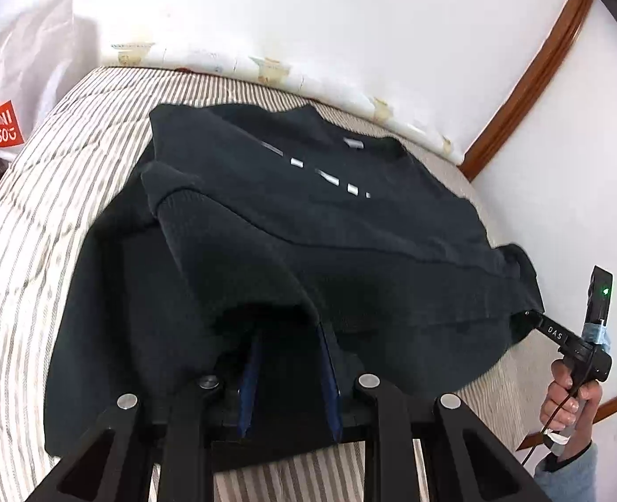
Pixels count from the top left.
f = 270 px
(1) Distance between the spot at (494,136) and the spot at (68,272) please
[cm] Answer in JSON.
Solution: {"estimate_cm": 97.4}
(2) Ranking the spot at (181,396) and the spot at (68,272) by distance from the camera, which comes out farther? Answer in JSON.
Solution: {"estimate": "spot at (68,272)"}
(3) Say the depth of the spot at (494,136). [cm] Answer in JSON.
Solution: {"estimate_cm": 63.8}
